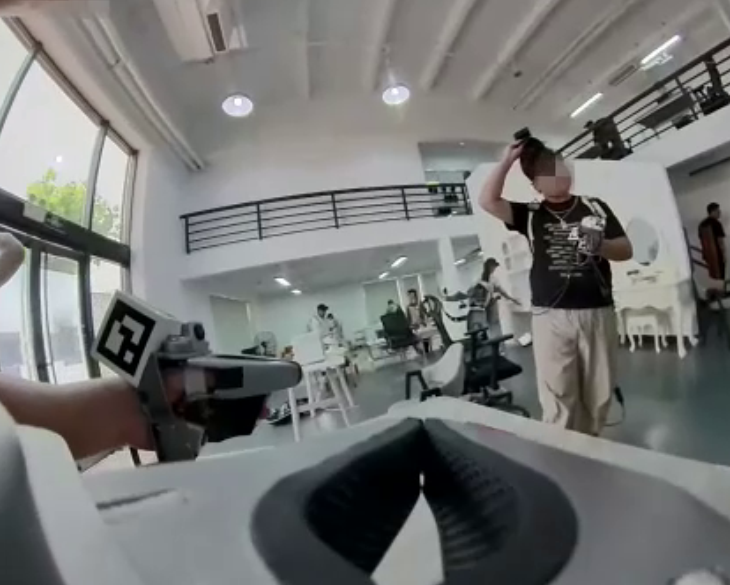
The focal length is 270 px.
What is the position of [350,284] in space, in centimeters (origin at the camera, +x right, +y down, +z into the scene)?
(-45.0, -23.4, 794.9)

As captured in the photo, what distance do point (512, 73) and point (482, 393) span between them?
7.601 metres

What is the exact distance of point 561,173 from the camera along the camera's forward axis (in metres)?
1.014

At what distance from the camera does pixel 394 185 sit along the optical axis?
5.723m

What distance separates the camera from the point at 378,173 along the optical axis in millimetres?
5739

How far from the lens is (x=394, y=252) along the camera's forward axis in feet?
20.070

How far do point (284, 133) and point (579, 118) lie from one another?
8.838 m

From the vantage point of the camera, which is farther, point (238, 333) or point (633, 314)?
point (238, 333)

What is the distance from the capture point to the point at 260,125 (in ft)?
18.108

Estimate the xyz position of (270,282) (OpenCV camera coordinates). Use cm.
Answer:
(-241.4, -24.0, 681.1)

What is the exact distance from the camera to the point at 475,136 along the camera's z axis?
6019mm

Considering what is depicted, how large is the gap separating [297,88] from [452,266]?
215.54 inches

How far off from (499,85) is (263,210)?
678.6cm

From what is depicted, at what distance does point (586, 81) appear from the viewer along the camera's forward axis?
4.547m

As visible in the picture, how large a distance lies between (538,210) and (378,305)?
21.576 ft

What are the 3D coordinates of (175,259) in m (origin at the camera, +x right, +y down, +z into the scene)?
(-3.794, -0.615, 4.919)

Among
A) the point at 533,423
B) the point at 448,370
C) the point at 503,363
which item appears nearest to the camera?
the point at 533,423

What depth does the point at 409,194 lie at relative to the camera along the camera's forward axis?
578.0 cm

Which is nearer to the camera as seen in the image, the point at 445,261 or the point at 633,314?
the point at 633,314

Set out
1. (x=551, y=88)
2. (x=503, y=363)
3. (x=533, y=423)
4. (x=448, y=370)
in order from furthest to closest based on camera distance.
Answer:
(x=551, y=88) → (x=503, y=363) → (x=448, y=370) → (x=533, y=423)

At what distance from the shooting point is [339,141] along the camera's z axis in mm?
5678

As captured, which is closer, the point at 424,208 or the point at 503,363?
the point at 503,363

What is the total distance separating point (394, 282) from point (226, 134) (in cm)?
574.4
